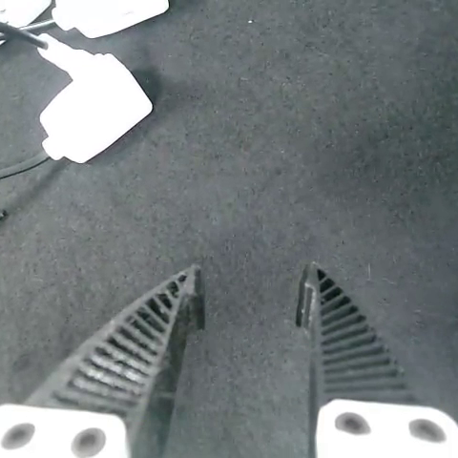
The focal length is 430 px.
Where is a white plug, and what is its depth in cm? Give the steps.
Location: (103, 102)
Endpoints: (55, 98), (146, 96)
Size in the image = √((146 − 55)² + (98 − 96)²) = 91 px
Actual size ≈ 4.5 cm
Distance from the camera = focal length × actual size ÷ size in the image = 430 × 4.5 ÷ 91 = 21.3 cm
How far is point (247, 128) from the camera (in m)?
0.198
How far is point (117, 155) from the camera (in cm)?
21.6
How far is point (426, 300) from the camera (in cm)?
17.1
